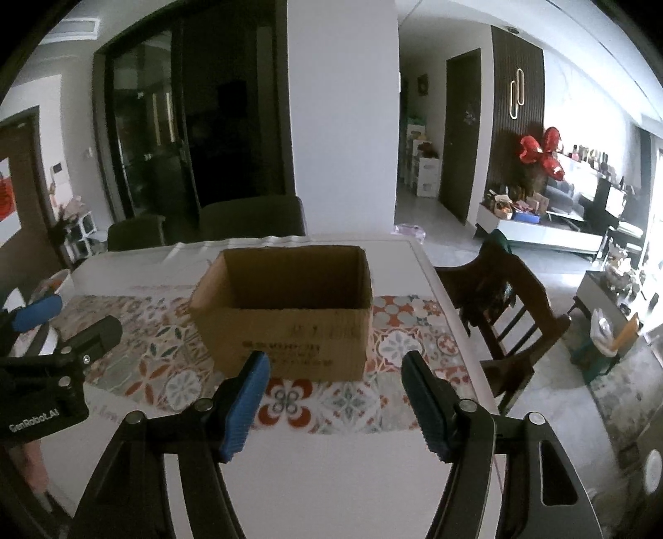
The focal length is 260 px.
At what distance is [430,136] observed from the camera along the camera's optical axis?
319.2 centimetres

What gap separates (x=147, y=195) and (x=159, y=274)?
141.9 cm

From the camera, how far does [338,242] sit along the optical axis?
2.388 feet

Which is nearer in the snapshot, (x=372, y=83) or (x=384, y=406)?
(x=384, y=406)

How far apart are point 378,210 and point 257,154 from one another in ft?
2.795

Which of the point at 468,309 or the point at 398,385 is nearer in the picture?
the point at 398,385

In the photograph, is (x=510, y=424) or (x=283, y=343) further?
(x=283, y=343)

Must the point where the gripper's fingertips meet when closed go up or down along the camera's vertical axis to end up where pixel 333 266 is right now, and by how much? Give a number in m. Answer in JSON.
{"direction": "up", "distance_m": 0.067}

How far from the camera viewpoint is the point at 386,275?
1.930 ft

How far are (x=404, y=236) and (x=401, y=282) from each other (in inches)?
9.40

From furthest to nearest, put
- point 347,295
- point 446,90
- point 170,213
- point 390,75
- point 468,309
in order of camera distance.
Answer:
1. point 446,90
2. point 170,213
3. point 390,75
4. point 468,309
5. point 347,295

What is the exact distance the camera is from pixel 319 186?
1404mm

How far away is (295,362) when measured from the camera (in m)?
0.335

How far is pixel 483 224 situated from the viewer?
6.950 feet

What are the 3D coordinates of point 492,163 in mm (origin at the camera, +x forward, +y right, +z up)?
(1903, 1499, 1162)

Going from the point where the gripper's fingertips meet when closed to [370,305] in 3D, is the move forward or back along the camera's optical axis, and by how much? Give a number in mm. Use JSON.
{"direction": "forward", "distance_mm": 152}

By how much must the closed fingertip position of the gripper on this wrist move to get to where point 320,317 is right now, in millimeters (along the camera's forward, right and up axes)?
(152, -18, 1)

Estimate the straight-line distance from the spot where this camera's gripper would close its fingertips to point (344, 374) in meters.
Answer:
0.239

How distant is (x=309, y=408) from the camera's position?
33.2cm

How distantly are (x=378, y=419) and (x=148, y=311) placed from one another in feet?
1.837

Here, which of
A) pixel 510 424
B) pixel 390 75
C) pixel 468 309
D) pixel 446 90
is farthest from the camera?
pixel 446 90

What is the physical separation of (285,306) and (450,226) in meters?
2.640

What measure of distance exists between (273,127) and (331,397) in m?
1.493

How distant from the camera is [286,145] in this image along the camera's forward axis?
1252mm

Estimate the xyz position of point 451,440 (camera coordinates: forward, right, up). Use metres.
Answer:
(0.063, 0.036, -0.048)

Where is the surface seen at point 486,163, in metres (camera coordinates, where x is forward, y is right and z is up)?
(1.956, 1.464, 1.178)

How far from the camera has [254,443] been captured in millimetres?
285
